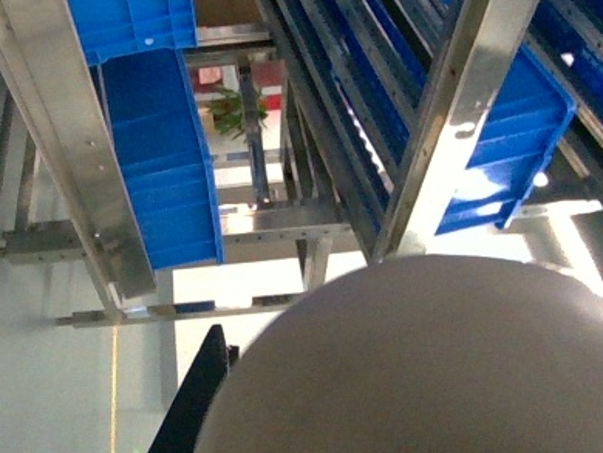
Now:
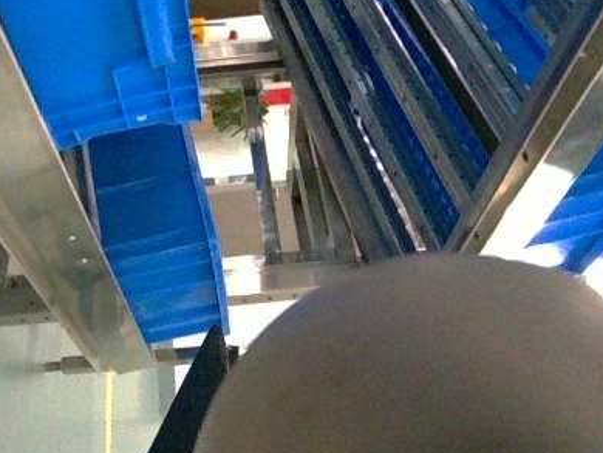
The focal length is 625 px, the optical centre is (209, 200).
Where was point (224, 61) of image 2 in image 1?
[224, 40]
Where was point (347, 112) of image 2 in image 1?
[327, 77]
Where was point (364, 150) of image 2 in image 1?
[342, 109]
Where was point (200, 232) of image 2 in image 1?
[196, 156]
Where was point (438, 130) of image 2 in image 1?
[395, 74]
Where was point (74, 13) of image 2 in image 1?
out of view
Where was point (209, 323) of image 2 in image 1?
[205, 250]
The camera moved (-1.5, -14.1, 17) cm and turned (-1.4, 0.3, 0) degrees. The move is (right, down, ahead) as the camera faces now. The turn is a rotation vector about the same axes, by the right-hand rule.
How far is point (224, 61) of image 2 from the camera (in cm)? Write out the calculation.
Match in image 1: (224, 40)
Lens distortion: small
Corrected for the turn = (224, 40) rotated by (1.4, -0.3, 0) degrees = (221, 24)
Disparity in y = 24 - 61 = -37 px
Pixels from centre = 24 - 200 = -176 px
Depth = (focal length × move down - pixels from centre × move ahead) / disparity = (625 × (-14.1) - (-176) × 17) / (-37) = (-8812.5 - (-2992)) / (-37) = -5820.5 / (-37) = 157.3 cm
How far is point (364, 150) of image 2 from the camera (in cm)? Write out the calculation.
Match in image 1: (342, 109)
Lens distortion: small
Corrected for the turn = (342, 109) rotated by (1.4, -0.3, 0) degrees = (339, 93)
Disparity in y = 93 - 150 = -57 px
Pixels from centre = 93 - 200 = -107 px
Depth = (focal length × move down - pixels from centre × move ahead) / disparity = (625 × (-14.1) - (-107) × 17) / (-57) = (-8812.5 - (-1819)) / (-57) = -6993.5 / (-57) = 122.7 cm
